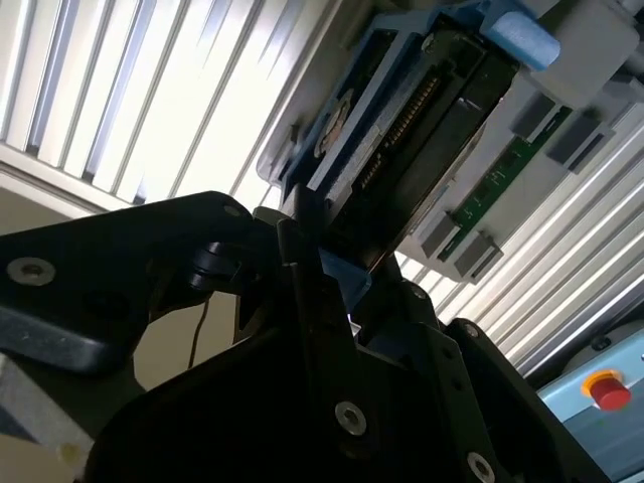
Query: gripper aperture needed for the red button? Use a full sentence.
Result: The red button has a width of 2.7cm.
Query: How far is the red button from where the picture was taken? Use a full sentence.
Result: The red button lies at roughly 35.5cm from the camera.
